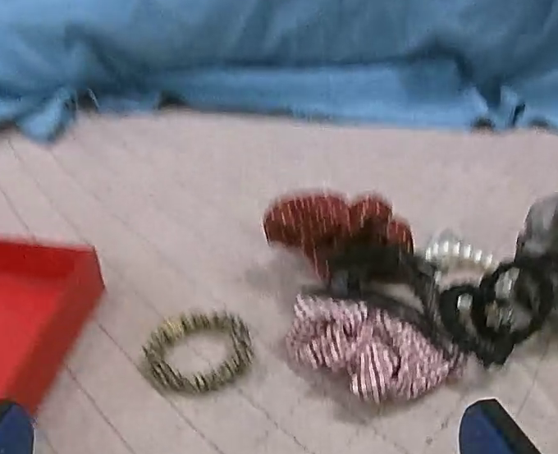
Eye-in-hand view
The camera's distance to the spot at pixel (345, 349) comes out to 10 in.
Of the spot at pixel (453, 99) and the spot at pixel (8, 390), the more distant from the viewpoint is the spot at pixel (453, 99).
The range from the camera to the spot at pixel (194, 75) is 23 in.
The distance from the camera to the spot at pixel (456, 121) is 21 in.
